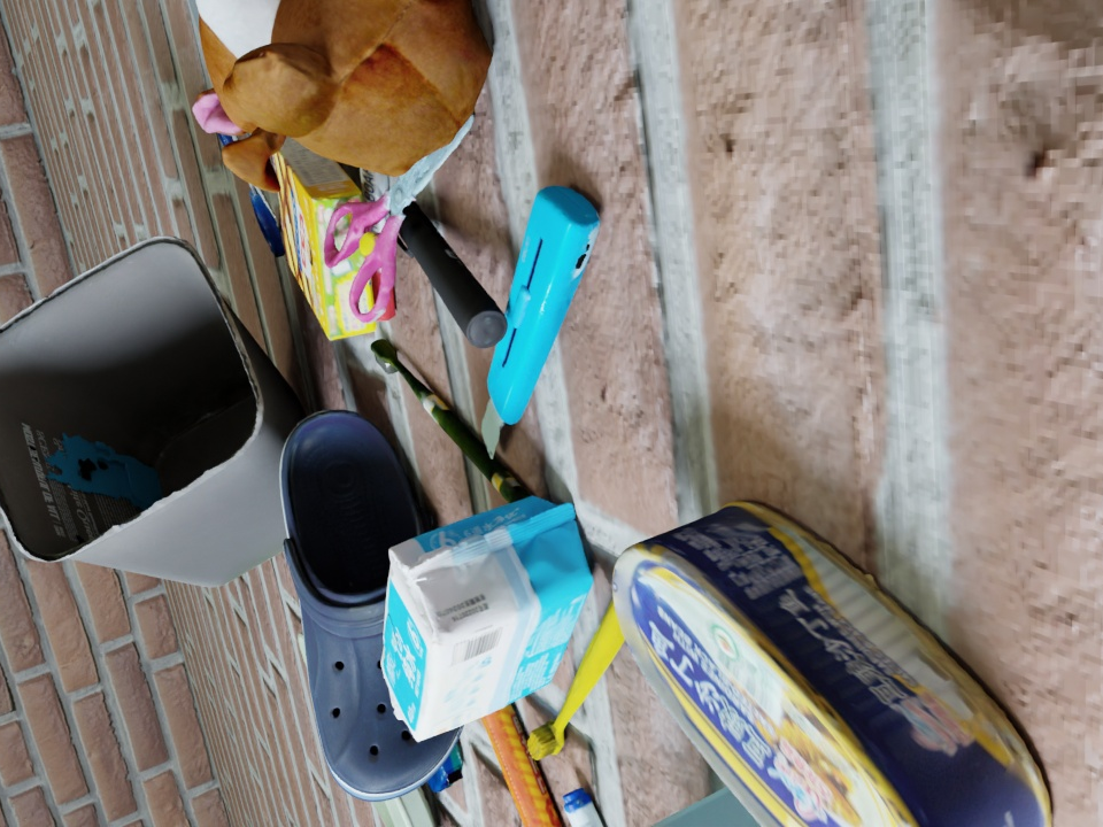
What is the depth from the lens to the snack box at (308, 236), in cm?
64.9
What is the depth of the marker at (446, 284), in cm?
51.6
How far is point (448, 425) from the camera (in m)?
0.602
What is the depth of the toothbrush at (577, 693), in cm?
53.4
